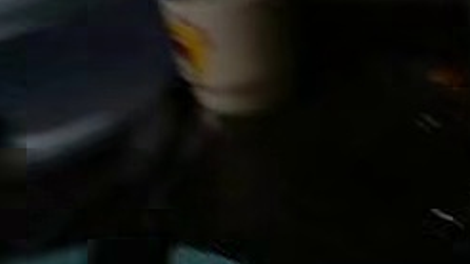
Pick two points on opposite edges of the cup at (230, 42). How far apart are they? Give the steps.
Physical span ≈ 8.1 cm
Endpoints: (175, 58), (290, 25)
Span in the image = sqrt((290 - 175)^2 + (58 - 25)^2) = 120 px
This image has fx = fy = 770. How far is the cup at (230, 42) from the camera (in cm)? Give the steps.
Distance = focal length * physical span / span in the image = 770 * 8.1 / 120 = 52.0 cm
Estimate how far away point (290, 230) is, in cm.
37.8
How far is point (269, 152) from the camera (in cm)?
45.9
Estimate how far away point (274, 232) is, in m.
0.379
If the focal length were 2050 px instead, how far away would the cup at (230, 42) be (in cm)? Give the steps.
Distance = focal length * physical span / span in the image = 2050 * 8.1 / 120 = 138.4 cm
